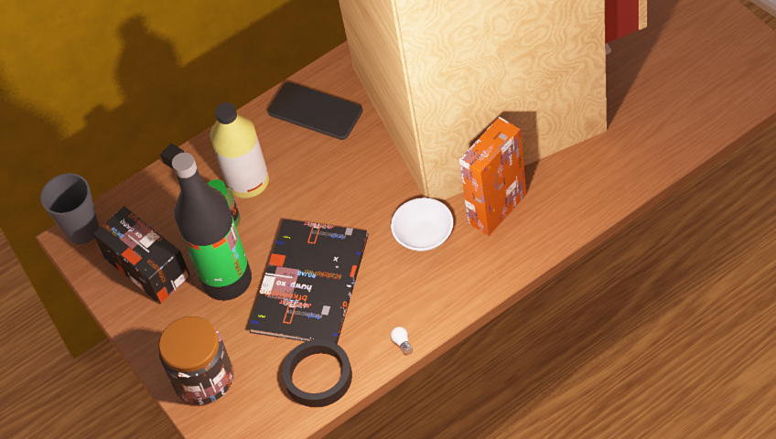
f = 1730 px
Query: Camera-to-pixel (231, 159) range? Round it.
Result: ~2.6 m
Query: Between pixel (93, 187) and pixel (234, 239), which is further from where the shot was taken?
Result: pixel (93, 187)
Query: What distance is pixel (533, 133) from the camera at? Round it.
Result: ~2.6 m
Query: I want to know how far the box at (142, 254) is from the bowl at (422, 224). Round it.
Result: ~0.4 m
